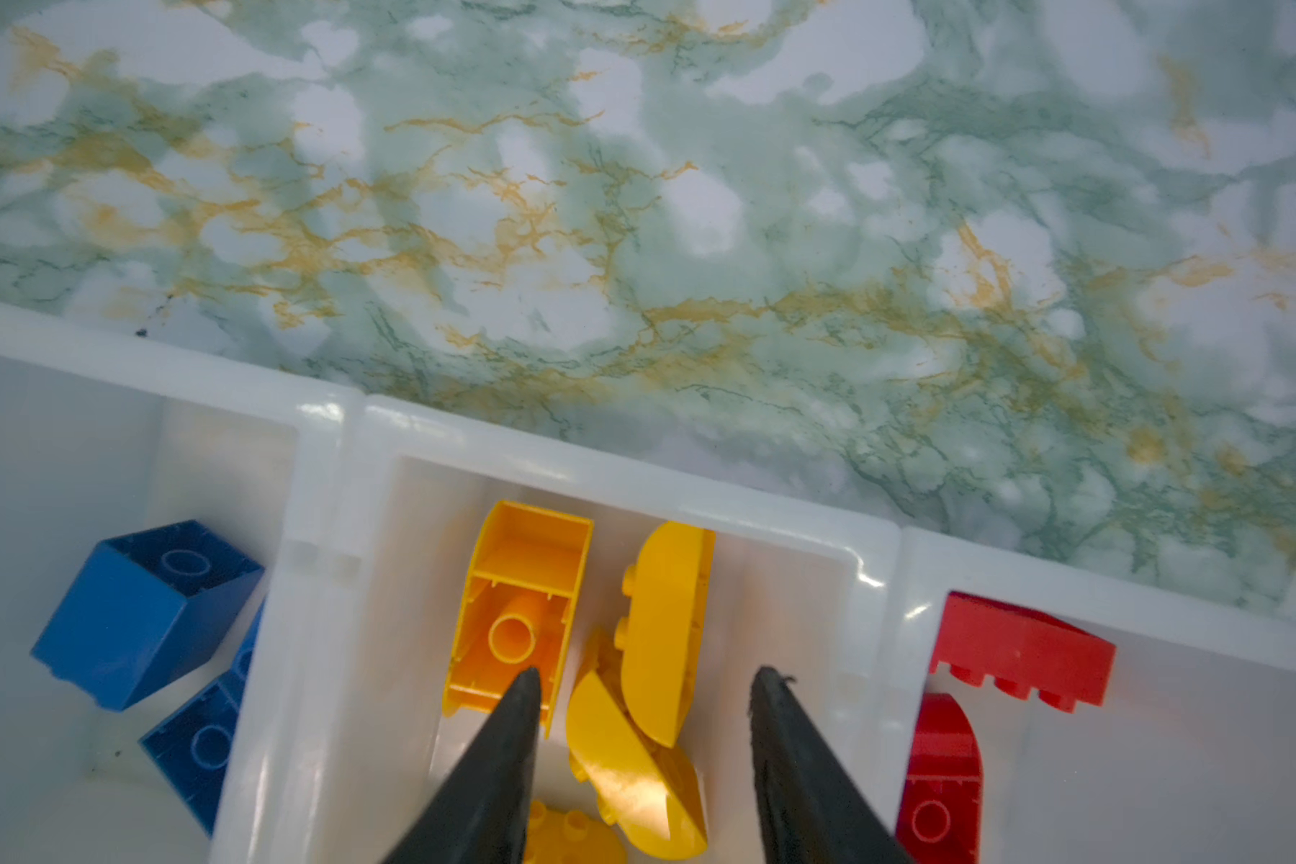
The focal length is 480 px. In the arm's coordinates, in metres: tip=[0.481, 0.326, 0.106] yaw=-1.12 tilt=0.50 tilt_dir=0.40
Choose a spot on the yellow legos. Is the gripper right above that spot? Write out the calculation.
Yellow legos: at (664, 637)
Spot straight below the gripper: (631, 616)
Offset right in the image ≈ 0.009 m
Offset up in the image ≈ -0.006 m
Image right, in the arm's axes = (cos(yaw), sin(yaw)) = (cos(-1.12), sin(-1.12)) = (0.436, -0.900)
Image up, in the arm's axes = (-sin(yaw), cos(yaw)) = (0.900, 0.436)
Move = offset right × image right + offset up × image up = 0.009 × (0.436, -0.900) + (-0.006) × (0.900, 0.436) = (-0.001, -0.011) m
Goal = tip + move = (0.481, 0.326) + (-0.001, -0.011) = (0.480, 0.315) m
Distance to move = √((-0.001)² + (-0.011)²) = 0.011 m
Lined up (within 0.02 m)? 0.011 < 0.02, so yes
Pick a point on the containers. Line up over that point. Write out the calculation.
Containers: at (626, 477)
Spot straight below the gripper: (631, 616)
Offset right in the image ≈ -0.002 m
Offset up in the image ≈ 0.040 m
Image right, in the arm's axes = (cos(yaw), sin(yaw)) = (cos(-1.12), sin(-1.12)) = (0.436, -0.900)
Image up, in the arm's axes = (-sin(yaw), cos(yaw)) = (0.900, 0.436)
Move = offset right × image right + offset up × image up = -0.002 × (0.436, -0.900) + 0.040 × (0.900, 0.436) = (0.035, 0.019) m
Goal = tip + move = (0.481, 0.326) + (0.035, 0.019) = (0.516, 0.345) m
Distance to move = √(0.035² + 0.019²) = 0.040 m
Already lined up (within 0.02 m)? 0.040 ≥ 0.02, so no
